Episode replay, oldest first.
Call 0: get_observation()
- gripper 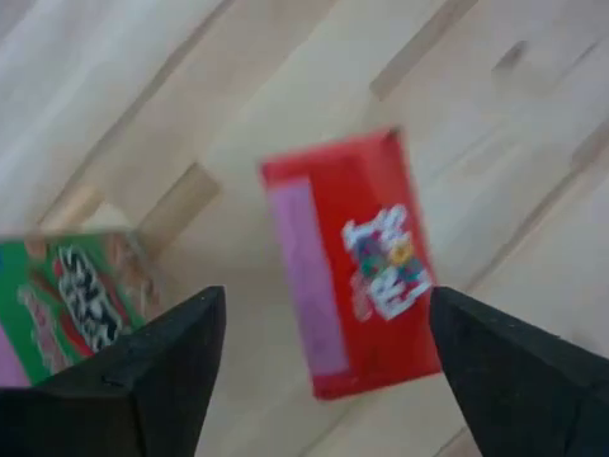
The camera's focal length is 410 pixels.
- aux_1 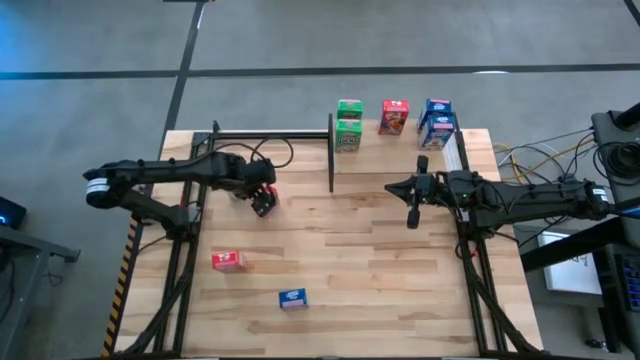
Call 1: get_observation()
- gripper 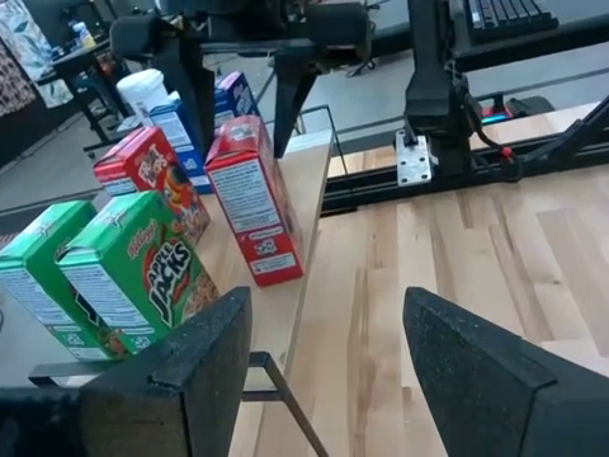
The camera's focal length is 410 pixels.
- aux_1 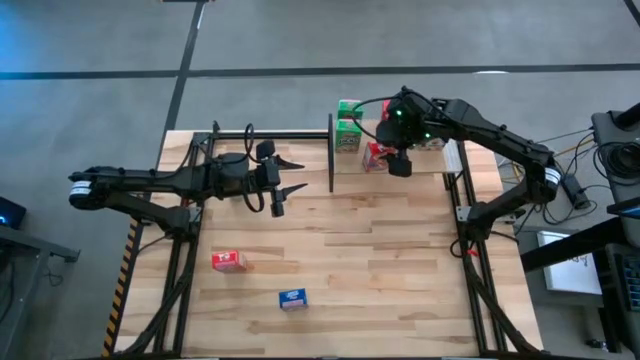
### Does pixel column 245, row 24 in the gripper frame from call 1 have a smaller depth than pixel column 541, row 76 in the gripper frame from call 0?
no

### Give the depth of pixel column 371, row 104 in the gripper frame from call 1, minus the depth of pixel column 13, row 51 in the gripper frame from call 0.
298.1 cm

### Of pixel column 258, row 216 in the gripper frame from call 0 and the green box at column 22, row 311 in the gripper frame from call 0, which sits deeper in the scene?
pixel column 258, row 216 in the gripper frame from call 0

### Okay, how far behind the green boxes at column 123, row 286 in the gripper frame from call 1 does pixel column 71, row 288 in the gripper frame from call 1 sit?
3.9 cm

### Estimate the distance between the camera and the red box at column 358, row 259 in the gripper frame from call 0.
11.8 cm

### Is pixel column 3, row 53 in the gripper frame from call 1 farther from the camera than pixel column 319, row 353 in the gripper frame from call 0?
yes

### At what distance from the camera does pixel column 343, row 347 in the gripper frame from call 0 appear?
12.0 cm

